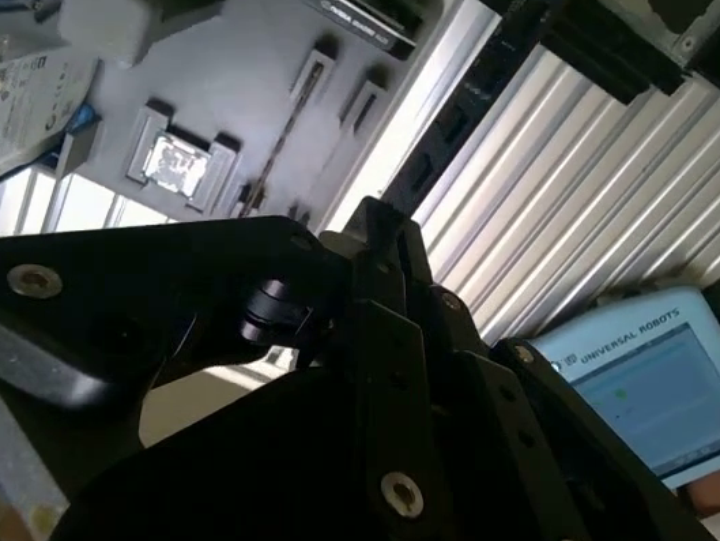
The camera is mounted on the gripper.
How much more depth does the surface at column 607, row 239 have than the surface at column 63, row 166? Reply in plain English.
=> 7.9 cm, approximately.
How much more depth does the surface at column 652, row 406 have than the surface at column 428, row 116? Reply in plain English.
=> 9.4 cm, approximately.
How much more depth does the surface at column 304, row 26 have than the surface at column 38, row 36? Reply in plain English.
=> 7.1 cm, approximately.
